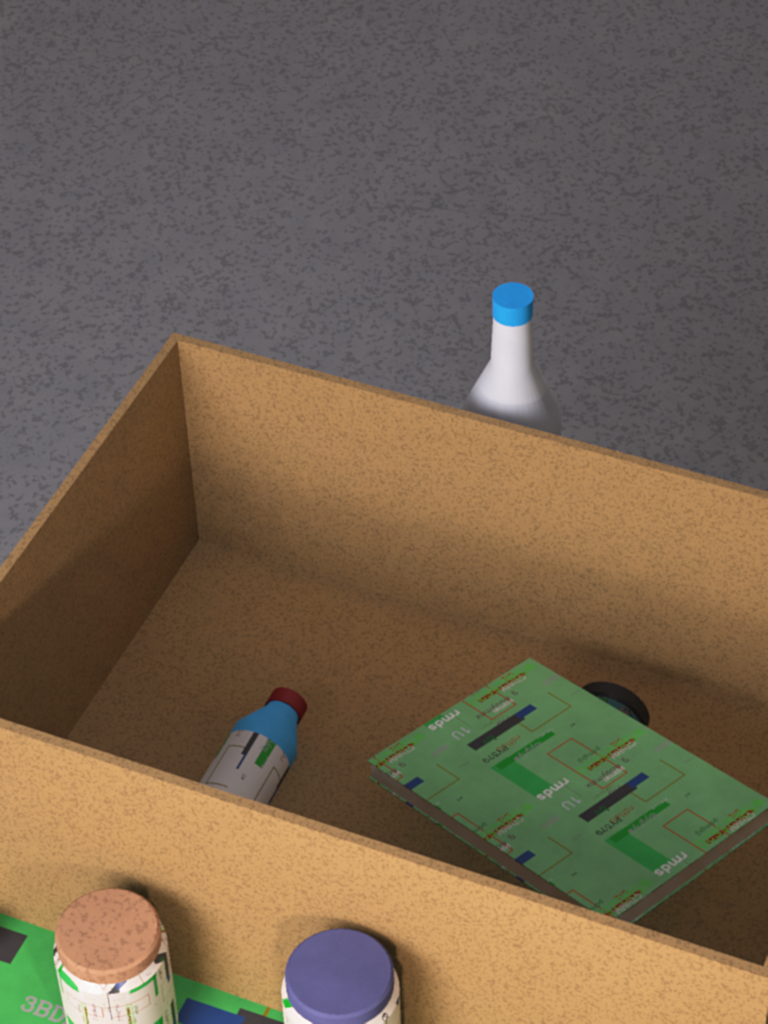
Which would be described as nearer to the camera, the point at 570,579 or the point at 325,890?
the point at 325,890

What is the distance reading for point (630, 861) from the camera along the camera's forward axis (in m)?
1.73

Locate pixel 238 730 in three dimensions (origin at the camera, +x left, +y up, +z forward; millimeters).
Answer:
(108, -162, 1893)

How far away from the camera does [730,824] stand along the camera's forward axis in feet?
5.75

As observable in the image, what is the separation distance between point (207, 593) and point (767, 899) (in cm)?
52.3

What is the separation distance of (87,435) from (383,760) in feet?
4.92

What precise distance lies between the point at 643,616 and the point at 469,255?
1.61m

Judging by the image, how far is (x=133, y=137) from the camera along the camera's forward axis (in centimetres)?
371.3

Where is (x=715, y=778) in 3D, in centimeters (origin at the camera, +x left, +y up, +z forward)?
(-23.3, -18.8, 179.4)

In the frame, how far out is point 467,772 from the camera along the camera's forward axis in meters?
1.82

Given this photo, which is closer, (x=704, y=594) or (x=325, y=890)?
(x=325, y=890)

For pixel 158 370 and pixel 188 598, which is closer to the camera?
pixel 158 370

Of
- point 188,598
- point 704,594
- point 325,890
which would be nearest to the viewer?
point 325,890

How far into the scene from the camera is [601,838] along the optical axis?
1751 millimetres

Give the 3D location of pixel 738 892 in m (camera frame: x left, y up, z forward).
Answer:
(-0.255, -0.274, 1.835)

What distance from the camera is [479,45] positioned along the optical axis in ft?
12.65

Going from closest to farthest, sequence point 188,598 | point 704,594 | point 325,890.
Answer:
1. point 325,890
2. point 704,594
3. point 188,598

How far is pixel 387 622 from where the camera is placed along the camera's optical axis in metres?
2.03

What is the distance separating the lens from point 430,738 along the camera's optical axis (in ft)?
6.08

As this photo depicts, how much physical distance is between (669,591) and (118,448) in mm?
427

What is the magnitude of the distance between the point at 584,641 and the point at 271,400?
1.016ft

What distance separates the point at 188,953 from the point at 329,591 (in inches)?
15.16

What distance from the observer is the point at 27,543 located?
1.80 meters
